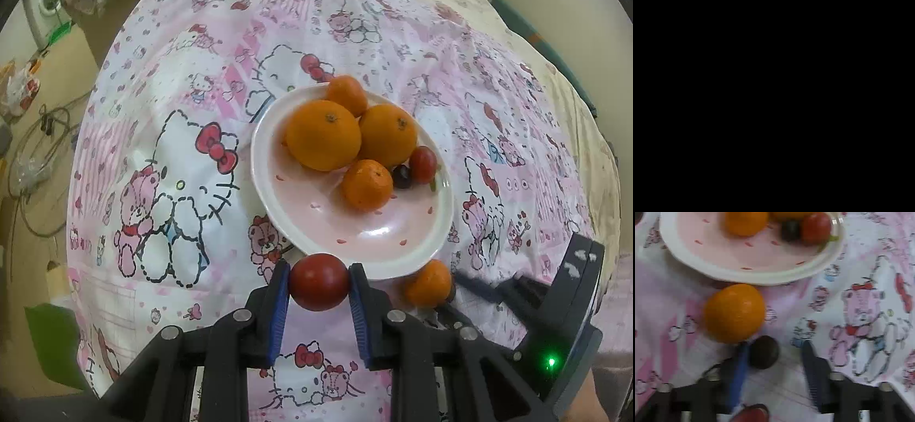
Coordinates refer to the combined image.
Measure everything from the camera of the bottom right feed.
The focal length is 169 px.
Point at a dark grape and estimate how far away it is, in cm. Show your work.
Position in the image: (763, 352)
Endpoints: (748, 352), (780, 352)
Apparent size = 780 - 748 = 32 px
Actual size: about 2.1 cm
Distance from the camera = focal length * actual size / apparent size = 169 * 2.1 / 32 = 11.1 cm
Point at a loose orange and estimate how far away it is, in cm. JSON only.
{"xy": [734, 312], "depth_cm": 9.6}
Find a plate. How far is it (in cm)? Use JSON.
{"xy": [716, 252], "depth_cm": 14.5}
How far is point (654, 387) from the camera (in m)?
0.09
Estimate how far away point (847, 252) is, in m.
0.17
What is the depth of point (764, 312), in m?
0.11
